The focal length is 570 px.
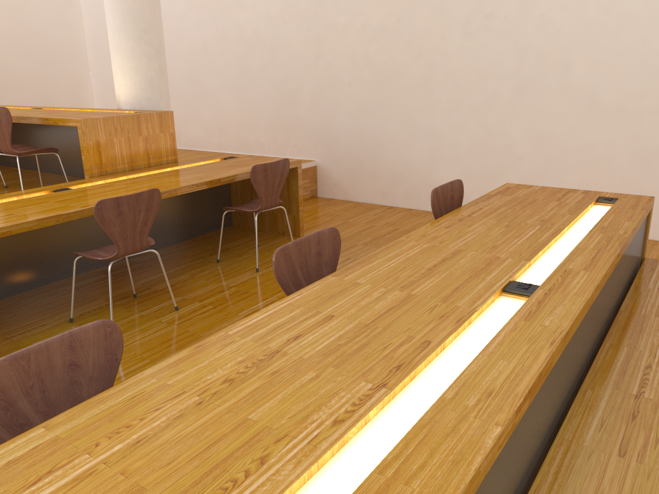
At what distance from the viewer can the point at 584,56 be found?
418 cm

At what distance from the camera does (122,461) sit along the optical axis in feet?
3.29

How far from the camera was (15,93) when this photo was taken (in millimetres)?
6801

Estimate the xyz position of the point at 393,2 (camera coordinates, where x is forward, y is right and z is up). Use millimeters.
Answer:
(4910, 551, 2107)

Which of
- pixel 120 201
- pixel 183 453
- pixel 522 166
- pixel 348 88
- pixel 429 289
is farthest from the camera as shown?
pixel 348 88

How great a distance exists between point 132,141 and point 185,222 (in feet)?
2.46

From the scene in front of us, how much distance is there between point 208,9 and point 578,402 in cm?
571

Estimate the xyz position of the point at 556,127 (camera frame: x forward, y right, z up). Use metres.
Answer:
(4.42, 1.76, 0.93)

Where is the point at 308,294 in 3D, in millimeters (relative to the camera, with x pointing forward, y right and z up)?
(1728, -63, -145)

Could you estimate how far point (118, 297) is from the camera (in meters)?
3.35

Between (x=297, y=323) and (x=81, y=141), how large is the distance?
2.80 m

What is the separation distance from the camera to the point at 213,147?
6595 mm

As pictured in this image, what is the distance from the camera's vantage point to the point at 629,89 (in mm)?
4075

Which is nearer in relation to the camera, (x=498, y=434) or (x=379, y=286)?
(x=498, y=434)

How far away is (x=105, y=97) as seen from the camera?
7.48 meters

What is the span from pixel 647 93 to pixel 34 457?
4333 mm

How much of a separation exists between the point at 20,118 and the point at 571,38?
13.2ft

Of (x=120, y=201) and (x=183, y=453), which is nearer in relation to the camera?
(x=183, y=453)

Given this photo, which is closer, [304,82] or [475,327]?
[475,327]

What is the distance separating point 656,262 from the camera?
288 centimetres

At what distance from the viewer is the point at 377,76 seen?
5174 mm

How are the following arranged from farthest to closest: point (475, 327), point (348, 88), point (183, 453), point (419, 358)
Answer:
point (348, 88), point (475, 327), point (419, 358), point (183, 453)

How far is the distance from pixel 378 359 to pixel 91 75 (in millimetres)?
7458
